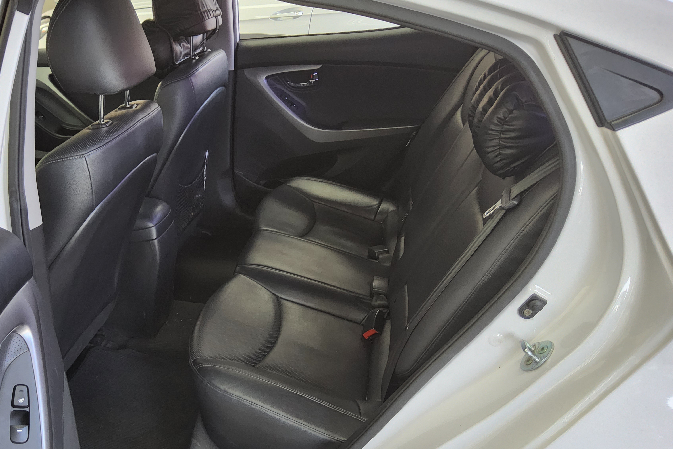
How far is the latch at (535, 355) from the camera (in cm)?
90.7
